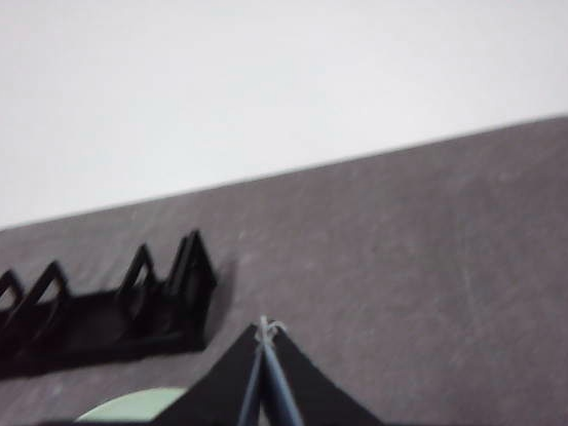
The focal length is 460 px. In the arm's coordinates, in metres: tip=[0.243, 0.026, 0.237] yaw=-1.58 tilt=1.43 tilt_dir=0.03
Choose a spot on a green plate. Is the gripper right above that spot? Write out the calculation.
Green plate: at (131, 408)
Where the gripper would land: below the picture
Error right in the picture ≈ -0.161 m
Error up in the picture ≈ 0.171 m
Picture right, in the arm's axes = (cos(yaw), sin(yaw)) = (cos(-1.58), sin(-1.58)) = (-0.009, -1.000)
Picture up, in the arm's axes = (-sin(yaw), cos(yaw)) = (1.000, -0.009)
Move = error right * picture right + error up * picture up = -0.161 * (-0.009, -1.000) + 0.171 * (1.000, -0.009) = (0.172, 0.159) m
New position = tip + move = (0.243, 0.026) + (0.172, 0.159) = (0.415, 0.185) m
Distance to move = sqrt(0.172^2 + 0.159^2) = 0.234 m
Lined up (within 0.02 m)? 0.234 >= 0.02, so no
